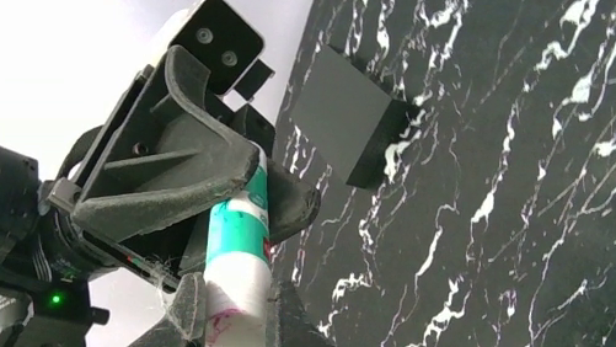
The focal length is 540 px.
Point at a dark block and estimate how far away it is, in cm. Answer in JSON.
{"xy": [348, 116], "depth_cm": 56.8}
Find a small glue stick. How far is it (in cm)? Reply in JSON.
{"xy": [239, 236], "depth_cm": 15.6}
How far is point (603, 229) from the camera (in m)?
0.35
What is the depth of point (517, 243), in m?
0.40
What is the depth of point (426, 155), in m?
0.49
